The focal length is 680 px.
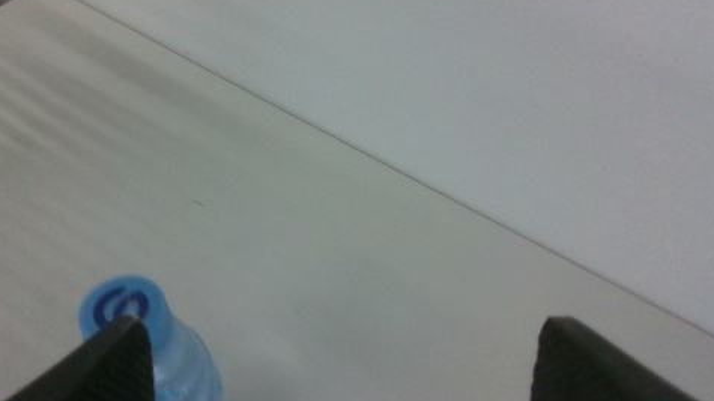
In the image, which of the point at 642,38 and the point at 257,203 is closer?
the point at 642,38

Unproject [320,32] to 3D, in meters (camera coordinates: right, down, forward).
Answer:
(-0.025, -0.118, 0.475)

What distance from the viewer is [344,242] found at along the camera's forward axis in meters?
0.483

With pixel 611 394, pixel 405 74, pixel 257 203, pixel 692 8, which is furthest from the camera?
pixel 257 203

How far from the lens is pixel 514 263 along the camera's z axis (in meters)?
0.489

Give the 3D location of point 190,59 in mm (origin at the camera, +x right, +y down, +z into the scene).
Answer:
(-145, -123, 581)

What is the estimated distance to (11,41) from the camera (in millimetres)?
580

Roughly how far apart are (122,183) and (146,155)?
0.032m

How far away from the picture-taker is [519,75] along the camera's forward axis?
413 millimetres

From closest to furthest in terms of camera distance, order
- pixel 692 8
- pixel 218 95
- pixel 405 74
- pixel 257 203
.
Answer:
pixel 692 8
pixel 405 74
pixel 257 203
pixel 218 95

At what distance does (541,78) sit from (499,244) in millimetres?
138

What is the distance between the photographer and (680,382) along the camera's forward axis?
0.445 metres

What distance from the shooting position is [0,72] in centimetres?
55.4

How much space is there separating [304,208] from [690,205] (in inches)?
9.73

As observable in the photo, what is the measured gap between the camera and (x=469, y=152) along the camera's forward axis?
1.563ft

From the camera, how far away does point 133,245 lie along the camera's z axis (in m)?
0.460

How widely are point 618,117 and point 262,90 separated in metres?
0.279

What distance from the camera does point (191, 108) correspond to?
54.9cm

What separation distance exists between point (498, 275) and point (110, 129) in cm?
31.4

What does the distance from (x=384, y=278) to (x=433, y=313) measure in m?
0.040

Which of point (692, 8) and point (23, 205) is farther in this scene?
point (23, 205)

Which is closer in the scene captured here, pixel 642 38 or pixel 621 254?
pixel 642 38

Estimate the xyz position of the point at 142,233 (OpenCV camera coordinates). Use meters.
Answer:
(-0.150, 0.023, 0.467)
